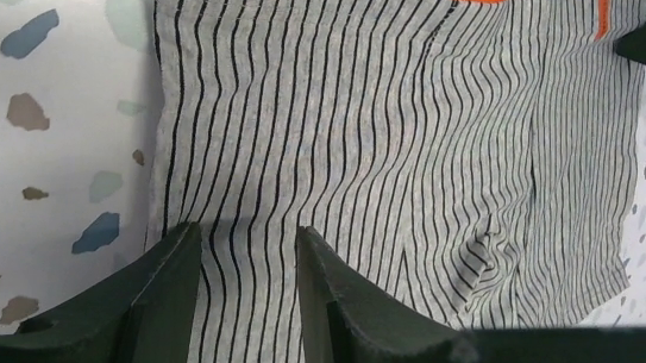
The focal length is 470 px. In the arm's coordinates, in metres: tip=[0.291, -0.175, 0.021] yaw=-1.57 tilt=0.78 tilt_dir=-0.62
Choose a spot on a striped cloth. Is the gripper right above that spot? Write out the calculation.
Striped cloth: at (427, 120)
Going straight down, the gripper lands at: (234, 226)
Offset right in the picture: about 0.089 m
Offset up in the picture: about 0.029 m
Picture right, in the arm's axes = (cos(yaw), sin(yaw)) = (cos(-1.57), sin(-1.57)) = (0.001, -1.000)
Picture up, in the arm's axes = (-sin(yaw), cos(yaw)) = (1.000, 0.001)
Move = offset right * picture right + offset up * picture up = 0.089 * (0.001, -1.000) + 0.029 * (1.000, 0.001) = (0.029, -0.089) m
Target = tip + move = (0.291, -0.175) + (0.029, -0.089) = (0.320, -0.264) m
Distance to move = sqrt(0.029^2 + (-0.089)^2) = 0.094 m
Lined up (within 0.02 m)? 0.094 >= 0.02, so no
